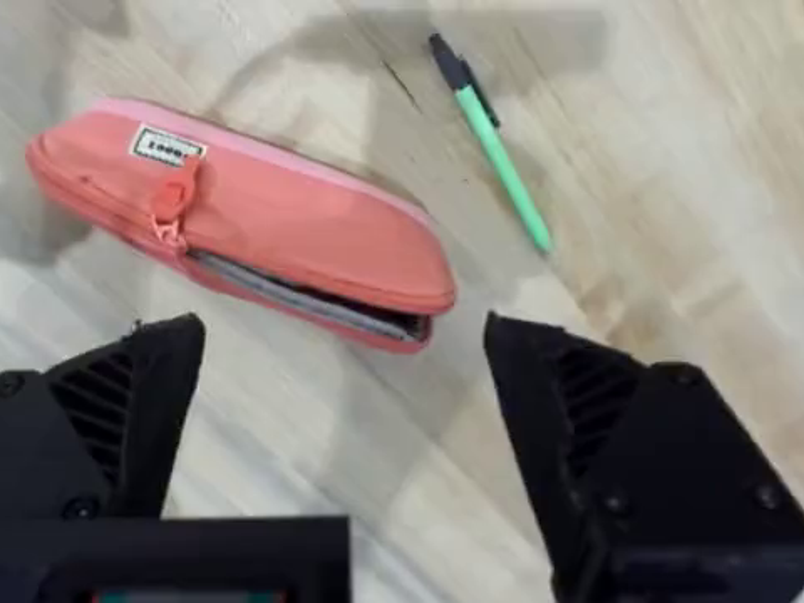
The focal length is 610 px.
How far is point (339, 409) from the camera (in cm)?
43.0
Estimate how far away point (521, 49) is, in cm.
34.4
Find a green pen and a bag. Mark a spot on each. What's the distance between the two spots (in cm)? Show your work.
Green pen: pixel (454, 67), depth ≈ 34.0 cm
Bag: pixel (283, 233), depth ≈ 30.4 cm
Offset in the image plane ≈ 13.2 cm
Depth offset = 34.0 - 30.4 = 3.6 cm
Distance = sqrt(offset in the image plane^2 + depth offset^2) = sqrt(13.2^2 + 3.6^2) = 13.7 cm
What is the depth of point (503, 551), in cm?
47.9
